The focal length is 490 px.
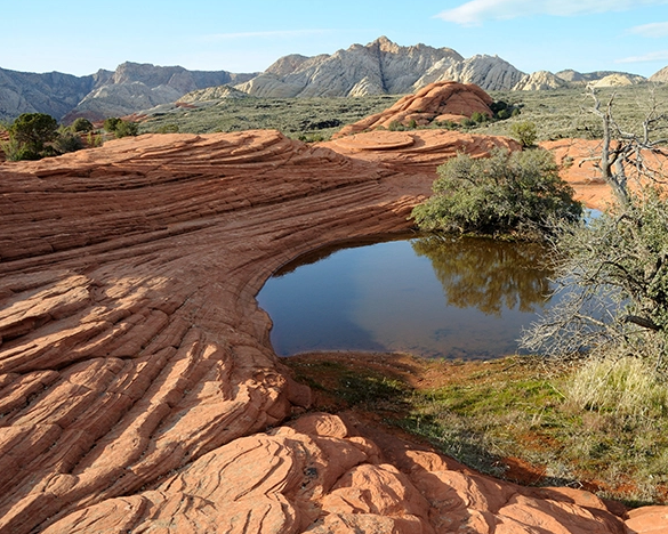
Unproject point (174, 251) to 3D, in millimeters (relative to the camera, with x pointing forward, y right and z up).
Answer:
(18518, -6009, 581)

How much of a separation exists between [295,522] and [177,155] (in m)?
22.5

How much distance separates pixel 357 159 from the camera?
3369 cm

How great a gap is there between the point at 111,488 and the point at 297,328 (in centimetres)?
1051

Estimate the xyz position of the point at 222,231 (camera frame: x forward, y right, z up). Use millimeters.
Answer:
(22010, -5002, 1610)

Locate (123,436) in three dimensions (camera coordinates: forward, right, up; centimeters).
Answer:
(722, -307, -248)

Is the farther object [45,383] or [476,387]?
[476,387]

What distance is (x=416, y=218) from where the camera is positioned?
26.6m

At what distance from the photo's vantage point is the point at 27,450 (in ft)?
21.8

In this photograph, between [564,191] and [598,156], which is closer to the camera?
[598,156]

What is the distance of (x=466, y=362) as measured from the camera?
45.2 ft

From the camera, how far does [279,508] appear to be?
17.9 ft

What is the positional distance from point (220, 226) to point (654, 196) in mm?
17116

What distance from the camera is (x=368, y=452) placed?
7289 millimetres

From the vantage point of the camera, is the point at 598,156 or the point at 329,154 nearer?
the point at 598,156

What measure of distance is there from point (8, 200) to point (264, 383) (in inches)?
538

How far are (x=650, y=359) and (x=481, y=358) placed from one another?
4.85 meters

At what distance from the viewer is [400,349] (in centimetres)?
1491

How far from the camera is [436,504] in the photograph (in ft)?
20.2

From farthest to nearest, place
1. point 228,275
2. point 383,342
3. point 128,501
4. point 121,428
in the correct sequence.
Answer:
point 228,275, point 383,342, point 121,428, point 128,501

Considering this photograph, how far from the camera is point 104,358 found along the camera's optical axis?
911 centimetres

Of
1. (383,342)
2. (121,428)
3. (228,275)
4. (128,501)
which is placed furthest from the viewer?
(228,275)

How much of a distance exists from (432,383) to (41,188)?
52.9 ft
